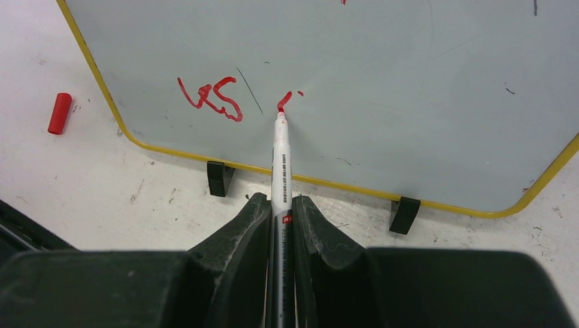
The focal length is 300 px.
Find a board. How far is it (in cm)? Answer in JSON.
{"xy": [431, 83], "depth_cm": 14.9}
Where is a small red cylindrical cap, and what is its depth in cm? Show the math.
Pixel: (63, 102)
Opposite edges: (54, 134), (65, 93)
Size in pixels = √((65 - 54)² + (134 - 93)²) = 42 px
Real size ≈ 4.4 cm
Depth = focal length × real size / size in pixels = 300 × 4.4 / 42 = 31.4 cm
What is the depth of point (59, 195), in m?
0.275
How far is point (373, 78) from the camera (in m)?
0.155
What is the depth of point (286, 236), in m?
0.121
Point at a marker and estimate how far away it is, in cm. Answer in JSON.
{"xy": [280, 310], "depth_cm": 9.7}
